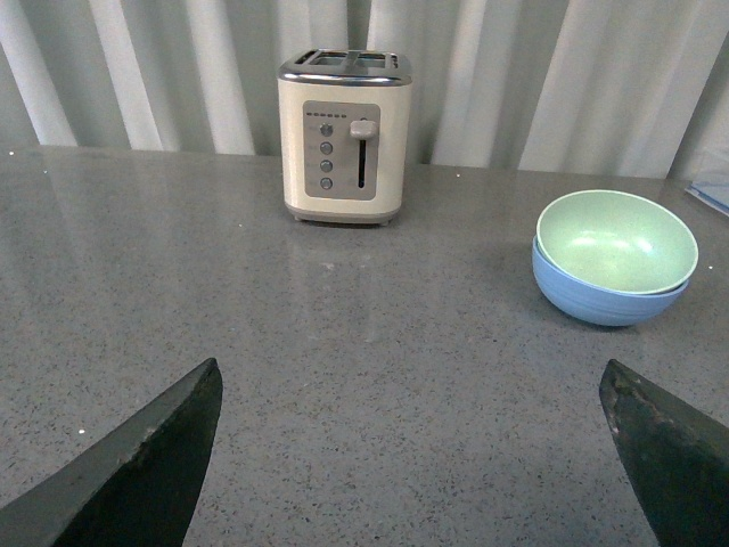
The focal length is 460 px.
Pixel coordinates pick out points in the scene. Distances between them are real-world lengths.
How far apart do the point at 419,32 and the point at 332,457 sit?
2.151 ft

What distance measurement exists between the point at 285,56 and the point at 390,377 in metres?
0.59

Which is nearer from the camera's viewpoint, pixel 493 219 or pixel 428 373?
pixel 428 373

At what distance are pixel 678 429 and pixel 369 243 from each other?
471mm

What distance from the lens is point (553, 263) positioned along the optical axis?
39.5cm

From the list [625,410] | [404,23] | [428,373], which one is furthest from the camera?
[404,23]

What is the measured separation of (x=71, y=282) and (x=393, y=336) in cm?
32.7

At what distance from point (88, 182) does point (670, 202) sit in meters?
0.89

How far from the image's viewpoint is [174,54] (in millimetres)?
753

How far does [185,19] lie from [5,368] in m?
0.61

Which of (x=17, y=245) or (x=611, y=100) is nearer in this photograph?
(x=17, y=245)

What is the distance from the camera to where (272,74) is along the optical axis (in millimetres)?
761

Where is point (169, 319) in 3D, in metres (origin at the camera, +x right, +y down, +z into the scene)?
(-0.174, 0.035, 0.405)

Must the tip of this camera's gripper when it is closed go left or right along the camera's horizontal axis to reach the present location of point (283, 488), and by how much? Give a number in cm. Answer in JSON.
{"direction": "left", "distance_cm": 5.8}

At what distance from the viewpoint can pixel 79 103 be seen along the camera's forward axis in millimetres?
804

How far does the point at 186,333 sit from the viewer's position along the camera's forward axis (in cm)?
39.1

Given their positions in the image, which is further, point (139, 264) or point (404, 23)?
point (404, 23)

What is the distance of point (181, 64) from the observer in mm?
760

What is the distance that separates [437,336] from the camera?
399 mm

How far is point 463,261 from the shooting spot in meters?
0.51

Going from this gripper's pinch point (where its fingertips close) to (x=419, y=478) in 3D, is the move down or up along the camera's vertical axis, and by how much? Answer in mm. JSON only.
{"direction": "down", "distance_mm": 102}

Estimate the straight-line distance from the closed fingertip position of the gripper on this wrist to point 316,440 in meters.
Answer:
0.22

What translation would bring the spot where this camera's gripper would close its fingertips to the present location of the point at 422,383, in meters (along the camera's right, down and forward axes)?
(0.036, 0.058, 0.249)

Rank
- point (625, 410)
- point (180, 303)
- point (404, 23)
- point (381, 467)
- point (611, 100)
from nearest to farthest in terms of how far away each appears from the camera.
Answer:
point (625, 410)
point (381, 467)
point (180, 303)
point (404, 23)
point (611, 100)

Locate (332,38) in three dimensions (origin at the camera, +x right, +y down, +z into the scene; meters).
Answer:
(-0.050, -0.377, 0.703)

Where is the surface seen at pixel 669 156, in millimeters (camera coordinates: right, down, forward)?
(527, -213, 777)

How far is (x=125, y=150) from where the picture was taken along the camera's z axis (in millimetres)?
824
